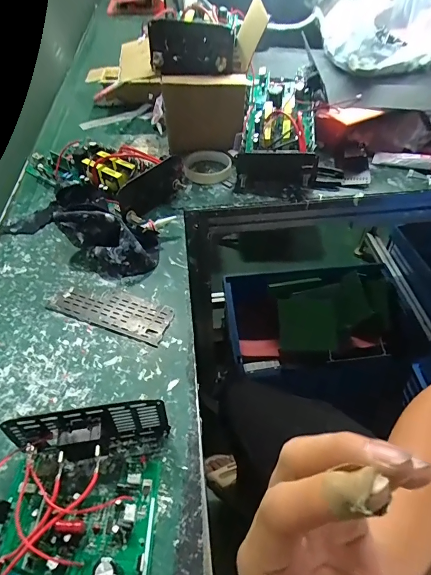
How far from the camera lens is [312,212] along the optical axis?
2.019 ft

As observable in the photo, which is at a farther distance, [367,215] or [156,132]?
[156,132]

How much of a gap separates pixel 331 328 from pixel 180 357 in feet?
2.44

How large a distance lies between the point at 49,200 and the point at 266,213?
0.36m

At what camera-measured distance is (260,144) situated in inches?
24.27

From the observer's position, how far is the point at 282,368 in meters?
1.02

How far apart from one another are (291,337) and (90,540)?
0.83m

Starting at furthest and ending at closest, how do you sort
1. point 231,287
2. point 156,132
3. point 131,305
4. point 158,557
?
1. point 231,287
2. point 156,132
3. point 131,305
4. point 158,557

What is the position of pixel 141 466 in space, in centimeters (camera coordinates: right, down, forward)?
(-6.8, 16.4, 32.8)

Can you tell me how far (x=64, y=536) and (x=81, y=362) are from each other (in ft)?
0.54

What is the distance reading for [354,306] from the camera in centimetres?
105.0

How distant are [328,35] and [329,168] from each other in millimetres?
425

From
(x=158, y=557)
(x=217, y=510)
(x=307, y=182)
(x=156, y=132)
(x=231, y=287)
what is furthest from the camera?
(x=231, y=287)

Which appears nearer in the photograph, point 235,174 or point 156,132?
point 235,174

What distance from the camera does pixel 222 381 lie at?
3.825 feet

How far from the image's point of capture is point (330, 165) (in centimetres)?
65.0

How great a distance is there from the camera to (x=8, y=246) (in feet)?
1.70

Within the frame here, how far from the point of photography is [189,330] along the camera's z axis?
16.92 inches

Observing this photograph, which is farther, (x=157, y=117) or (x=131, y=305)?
(x=157, y=117)

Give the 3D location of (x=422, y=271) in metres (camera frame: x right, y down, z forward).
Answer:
(0.695, -0.052, 1.204)

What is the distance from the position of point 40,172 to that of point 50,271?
0.797 ft

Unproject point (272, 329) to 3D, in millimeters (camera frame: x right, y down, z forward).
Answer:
(172, 126, 1076)

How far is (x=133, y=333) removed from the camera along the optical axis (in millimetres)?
425
